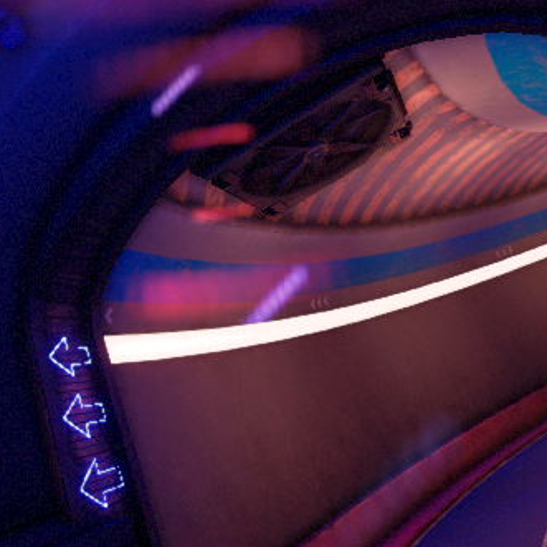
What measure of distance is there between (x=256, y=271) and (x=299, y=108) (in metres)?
9.60

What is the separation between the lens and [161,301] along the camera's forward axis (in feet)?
56.8

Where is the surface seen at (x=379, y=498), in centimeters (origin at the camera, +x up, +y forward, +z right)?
(-808, 2211, 377)

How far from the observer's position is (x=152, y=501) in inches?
560

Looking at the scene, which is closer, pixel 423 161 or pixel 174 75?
pixel 174 75

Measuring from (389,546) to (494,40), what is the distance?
16.1 meters

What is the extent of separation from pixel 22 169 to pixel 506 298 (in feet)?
103

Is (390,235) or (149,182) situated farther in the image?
(390,235)

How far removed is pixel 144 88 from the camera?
11336 millimetres

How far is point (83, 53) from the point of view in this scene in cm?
961

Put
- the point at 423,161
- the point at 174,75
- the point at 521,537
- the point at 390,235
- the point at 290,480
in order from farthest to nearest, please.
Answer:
the point at 390,235 > the point at 423,161 > the point at 290,480 > the point at 521,537 > the point at 174,75

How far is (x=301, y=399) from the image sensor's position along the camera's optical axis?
22.5m

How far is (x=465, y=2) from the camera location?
10570 millimetres

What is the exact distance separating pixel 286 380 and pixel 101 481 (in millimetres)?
10984

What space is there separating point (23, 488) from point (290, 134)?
10725mm

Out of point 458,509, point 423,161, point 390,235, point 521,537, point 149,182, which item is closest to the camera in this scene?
point 149,182

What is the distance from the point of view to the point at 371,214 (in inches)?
1044

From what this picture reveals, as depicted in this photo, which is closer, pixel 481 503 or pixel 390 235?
pixel 481 503

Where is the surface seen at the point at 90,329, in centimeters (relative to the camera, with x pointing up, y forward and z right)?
(-138, 1372, -479)

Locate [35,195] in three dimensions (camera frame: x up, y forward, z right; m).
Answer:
(1.77, 11.37, -5.41)

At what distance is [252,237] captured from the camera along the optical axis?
20.0 meters

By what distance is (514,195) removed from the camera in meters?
34.5

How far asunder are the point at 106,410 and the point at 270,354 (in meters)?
9.80
